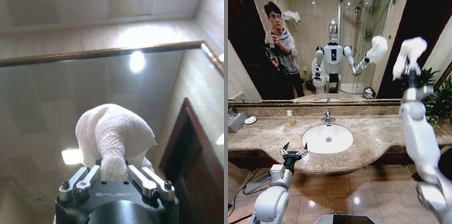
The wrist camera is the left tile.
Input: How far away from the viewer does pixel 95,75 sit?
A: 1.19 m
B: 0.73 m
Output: A: 1.19 m
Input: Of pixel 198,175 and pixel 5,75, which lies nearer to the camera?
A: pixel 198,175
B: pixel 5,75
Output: B: pixel 5,75
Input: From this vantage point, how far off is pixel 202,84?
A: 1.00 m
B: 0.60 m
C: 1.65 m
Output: A: 1.00 m
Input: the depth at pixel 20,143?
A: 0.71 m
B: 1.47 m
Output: B: 1.47 m
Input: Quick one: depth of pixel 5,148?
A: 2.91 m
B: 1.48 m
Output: B: 1.48 m
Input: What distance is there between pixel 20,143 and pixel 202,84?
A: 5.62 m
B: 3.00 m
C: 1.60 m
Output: C: 1.60 m
